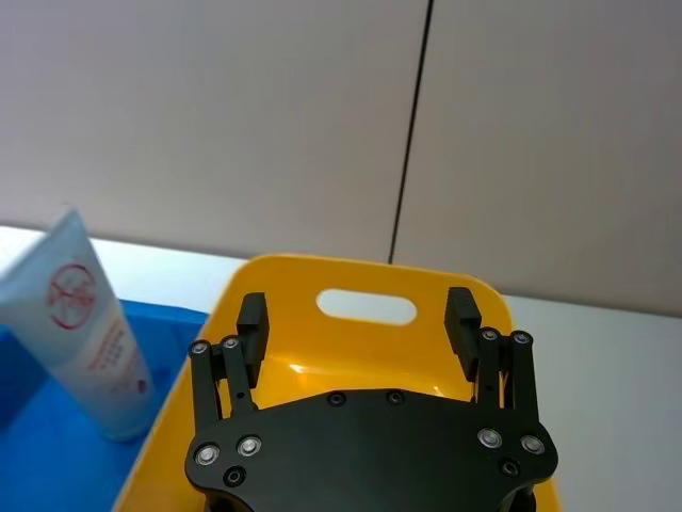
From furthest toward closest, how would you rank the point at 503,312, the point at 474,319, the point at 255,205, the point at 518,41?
the point at 255,205 > the point at 518,41 > the point at 503,312 > the point at 474,319

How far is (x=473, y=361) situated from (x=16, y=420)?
34.1 centimetres

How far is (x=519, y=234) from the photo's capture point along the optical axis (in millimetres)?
447

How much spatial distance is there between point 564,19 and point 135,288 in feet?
1.488

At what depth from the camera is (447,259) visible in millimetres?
480

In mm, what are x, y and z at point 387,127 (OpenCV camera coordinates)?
(41, -117, 386)

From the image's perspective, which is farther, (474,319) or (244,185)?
(244,185)

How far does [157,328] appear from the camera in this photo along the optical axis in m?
0.349

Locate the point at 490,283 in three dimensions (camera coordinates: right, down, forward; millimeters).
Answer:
(174, 34, 491)

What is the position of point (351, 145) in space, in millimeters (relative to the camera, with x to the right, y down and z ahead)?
(8, -104, 401)

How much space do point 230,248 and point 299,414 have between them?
0.396 m

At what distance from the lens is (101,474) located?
289mm

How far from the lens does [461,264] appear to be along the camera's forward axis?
482 millimetres

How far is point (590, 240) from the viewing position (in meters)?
0.440

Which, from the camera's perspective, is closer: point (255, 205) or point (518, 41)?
point (518, 41)

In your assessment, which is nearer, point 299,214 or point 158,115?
point 158,115

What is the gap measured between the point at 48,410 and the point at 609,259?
0.544 m

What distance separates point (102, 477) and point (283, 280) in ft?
0.607

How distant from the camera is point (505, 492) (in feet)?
0.302

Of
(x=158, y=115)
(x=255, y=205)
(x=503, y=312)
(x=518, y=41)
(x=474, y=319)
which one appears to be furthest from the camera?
(x=255, y=205)

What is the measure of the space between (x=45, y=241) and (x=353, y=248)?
1.012ft

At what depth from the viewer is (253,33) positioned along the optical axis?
34.6 centimetres

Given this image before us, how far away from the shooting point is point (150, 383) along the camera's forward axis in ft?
1.051
